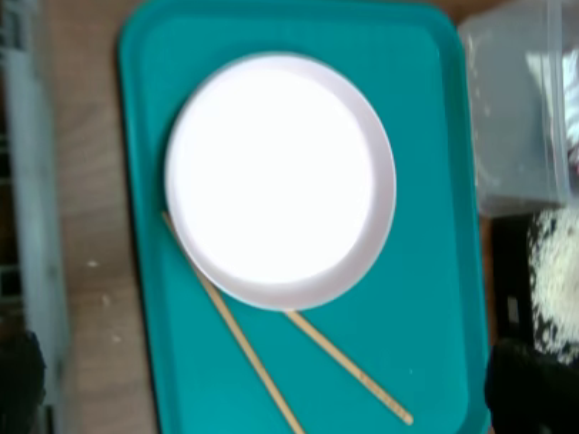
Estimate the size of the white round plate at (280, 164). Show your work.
True size ≈ 18.7 cm
Edge pixels: (280, 54), (280, 309)
Size in pixels = 309 − 54 = 255 px
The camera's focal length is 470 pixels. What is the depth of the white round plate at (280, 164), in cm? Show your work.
Depth = focal length × true size ÷ size in pixels = 470 × 18.7 ÷ 255 = 34.5 cm
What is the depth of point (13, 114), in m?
0.200
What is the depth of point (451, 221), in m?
0.433
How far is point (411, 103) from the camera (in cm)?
41.5
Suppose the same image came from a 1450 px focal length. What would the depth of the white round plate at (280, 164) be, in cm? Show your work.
Depth = focal length × true size ÷ size in pixels = 1450 × 18.7 ÷ 255 = 106.3 cm
